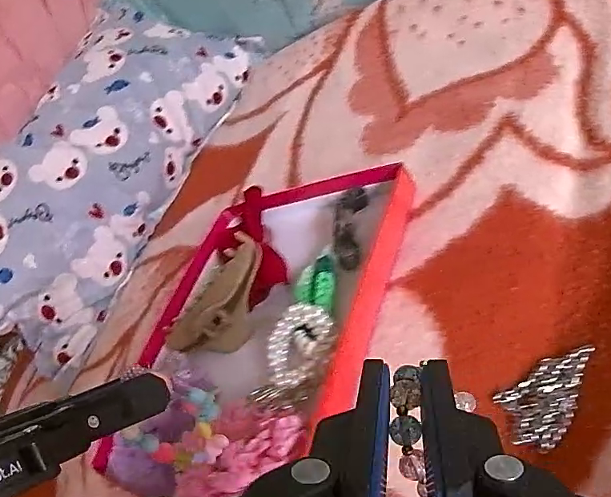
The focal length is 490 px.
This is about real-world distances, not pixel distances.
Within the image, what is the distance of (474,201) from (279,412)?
0.645ft

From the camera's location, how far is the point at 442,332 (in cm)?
28.2

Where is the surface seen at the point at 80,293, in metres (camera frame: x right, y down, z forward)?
(-0.272, 0.053, 0.549)

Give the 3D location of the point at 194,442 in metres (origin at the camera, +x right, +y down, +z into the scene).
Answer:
(-0.071, 0.115, 0.280)

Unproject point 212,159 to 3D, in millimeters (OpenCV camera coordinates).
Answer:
(-128, -120, 658)

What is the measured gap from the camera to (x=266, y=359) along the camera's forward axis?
13.85 inches

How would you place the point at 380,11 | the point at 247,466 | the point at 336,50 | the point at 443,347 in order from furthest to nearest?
1. the point at 336,50
2. the point at 380,11
3. the point at 443,347
4. the point at 247,466

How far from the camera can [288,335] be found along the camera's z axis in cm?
33.3

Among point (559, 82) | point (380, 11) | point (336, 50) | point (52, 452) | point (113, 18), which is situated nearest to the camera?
point (52, 452)

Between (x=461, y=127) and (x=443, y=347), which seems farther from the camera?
(x=461, y=127)

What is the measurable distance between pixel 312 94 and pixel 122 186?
0.259m

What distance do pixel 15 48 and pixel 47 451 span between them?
67.6cm

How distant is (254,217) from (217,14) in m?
0.420

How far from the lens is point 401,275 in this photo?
0.330 m

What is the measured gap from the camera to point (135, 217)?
0.601m

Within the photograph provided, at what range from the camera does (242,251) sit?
38.9 cm

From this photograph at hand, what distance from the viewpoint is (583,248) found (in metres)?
0.268

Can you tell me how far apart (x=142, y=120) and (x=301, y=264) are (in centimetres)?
34.7

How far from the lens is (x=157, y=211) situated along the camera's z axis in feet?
2.106

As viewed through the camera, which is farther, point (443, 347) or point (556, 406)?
point (443, 347)

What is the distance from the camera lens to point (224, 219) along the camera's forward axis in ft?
1.632

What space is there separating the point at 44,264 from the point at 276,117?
1.097ft

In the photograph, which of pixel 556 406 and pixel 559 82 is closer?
pixel 556 406
